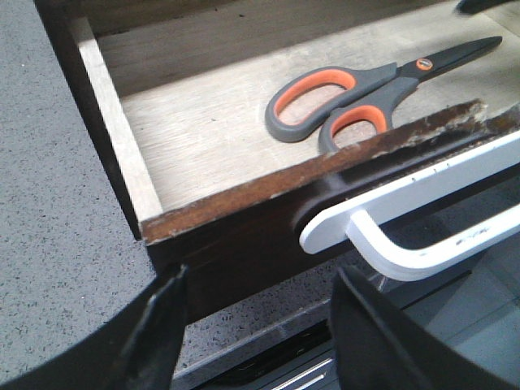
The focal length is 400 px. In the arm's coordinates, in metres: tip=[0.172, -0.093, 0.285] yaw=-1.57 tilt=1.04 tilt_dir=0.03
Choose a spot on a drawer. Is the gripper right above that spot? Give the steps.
Drawer: pixel (244, 220)
Spot straight below the gripper: (260, 362)
Error right in the image ≈ -0.005 m
Error up in the image ≈ 0.025 m
Image right, in the arm's axes = (cos(yaw), sin(yaw)) = (cos(-1.57), sin(-1.57)) = (0.001, -1.000)
Image up, in the arm's axes = (-sin(yaw), cos(yaw)) = (1.000, 0.001)
Move = error right · image right + error up · image up = -0.005 · (0.001, -1.000) + 0.025 · (1.000, 0.001) = (0.025, 0.005) m
Goal = tip + move = (0.172, -0.093) + (0.025, 0.005) = (0.197, -0.088) m
Distance to move = √(0.025² + 0.005²) = 0.025 m
Lined up (within 0.02 m)? 0.025 ≥ 0.02, so no
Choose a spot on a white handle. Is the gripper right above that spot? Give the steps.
White handle: pixel (406, 220)
Spot straight below the gripper: (260, 362)
Error right in the image ≈ 0.068 m
Error up in the image ≈ 0.057 m
Image right, in the arm's axes = (cos(yaw), sin(yaw)) = (cos(-1.57), sin(-1.57)) = (0.001, -1.000)
Image up, in the arm's axes = (-sin(yaw), cos(yaw)) = (1.000, 0.001)
Move = error right · image right + error up · image up = 0.068 · (0.001, -1.000) + 0.057 · (1.000, 0.001) = (0.057, -0.068) m
Goal = tip + move = (0.172, -0.093) + (0.057, -0.068) = (0.229, -0.161) m
Distance to move = √(0.057² + (-0.068)²) = 0.089 m
Lined up (within 0.02 m)? 0.089 ≥ 0.02, so no
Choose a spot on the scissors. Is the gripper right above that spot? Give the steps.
Scissors: pixel (366, 93)
Spot straight below the gripper: (260, 362)
Error right in the image ≈ 0.069 m
Error up in the image ≈ 0.166 m
Image right, in the arm's axes = (cos(yaw), sin(yaw)) = (cos(-1.57), sin(-1.57)) = (0.001, -1.000)
Image up, in the arm's axes = (-sin(yaw), cos(yaw)) = (1.000, 0.001)
Move = error right · image right + error up · image up = 0.069 · (0.001, -1.000) + 0.166 · (1.000, 0.001) = (0.166, -0.069) m
Goal = tip + move = (0.172, -0.093) + (0.166, -0.069) = (0.338, -0.162) m
Distance to move = √(0.166² + (-0.069)²) = 0.180 m
Lined up (within 0.02 m)? 0.180 ≥ 0.02, so no
